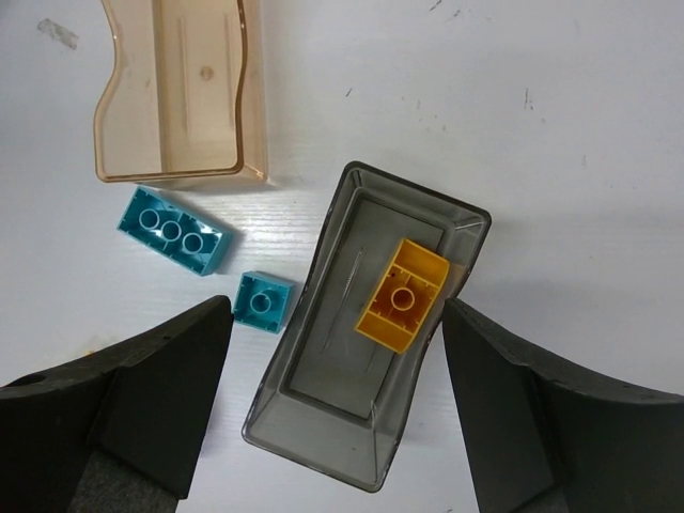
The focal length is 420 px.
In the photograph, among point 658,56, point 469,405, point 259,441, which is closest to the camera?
point 469,405

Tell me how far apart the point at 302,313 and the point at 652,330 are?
0.753 feet

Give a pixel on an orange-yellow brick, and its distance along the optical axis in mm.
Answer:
(404, 296), 241 mm

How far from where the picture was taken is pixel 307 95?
0.278 meters

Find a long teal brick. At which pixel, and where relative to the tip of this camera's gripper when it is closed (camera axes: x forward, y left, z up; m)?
(173,230), offset (0.120, 0.109, 0.034)

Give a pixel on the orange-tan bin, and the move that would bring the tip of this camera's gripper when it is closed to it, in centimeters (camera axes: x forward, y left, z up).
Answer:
(182, 96), offset (13.2, 10.8, 12.5)

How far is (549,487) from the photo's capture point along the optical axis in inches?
2.78

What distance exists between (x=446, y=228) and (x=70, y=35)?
28.7cm

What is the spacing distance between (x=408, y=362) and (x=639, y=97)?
0.227 metres

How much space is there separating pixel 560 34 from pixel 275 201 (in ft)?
0.709

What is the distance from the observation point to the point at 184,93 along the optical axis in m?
0.281

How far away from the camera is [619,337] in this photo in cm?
27.3

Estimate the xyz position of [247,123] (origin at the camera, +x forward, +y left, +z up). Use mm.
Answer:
(275, 68, 85)

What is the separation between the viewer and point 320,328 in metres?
0.282

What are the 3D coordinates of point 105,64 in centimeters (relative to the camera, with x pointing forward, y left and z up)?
(28.3, 16.8, 12.9)

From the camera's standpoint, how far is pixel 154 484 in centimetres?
9.3

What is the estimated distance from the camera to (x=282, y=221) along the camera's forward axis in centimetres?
28.1

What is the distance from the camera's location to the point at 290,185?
0.919 feet

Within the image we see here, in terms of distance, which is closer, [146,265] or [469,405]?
[469,405]

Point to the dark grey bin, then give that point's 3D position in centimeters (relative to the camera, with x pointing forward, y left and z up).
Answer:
(321, 428), at (25.9, 1.9, -10.8)

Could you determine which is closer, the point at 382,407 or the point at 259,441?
the point at 259,441
